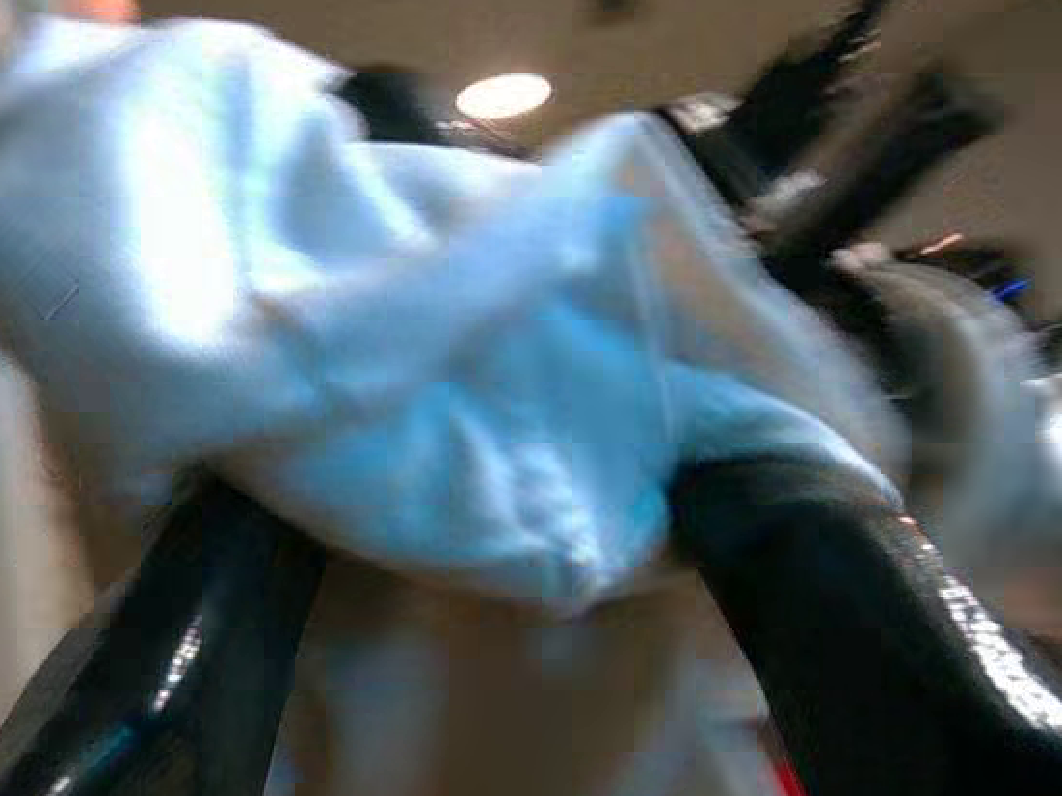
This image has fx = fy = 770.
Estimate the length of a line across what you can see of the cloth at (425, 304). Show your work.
Actual size ≈ 4.3 cm
Edge pixels: (361, 555), (464, 153)
Apparent size = √((464 − 361)² + (555 − 153)²) = 415 px
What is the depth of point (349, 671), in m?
0.094
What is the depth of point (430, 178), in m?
0.080
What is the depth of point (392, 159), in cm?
8.2
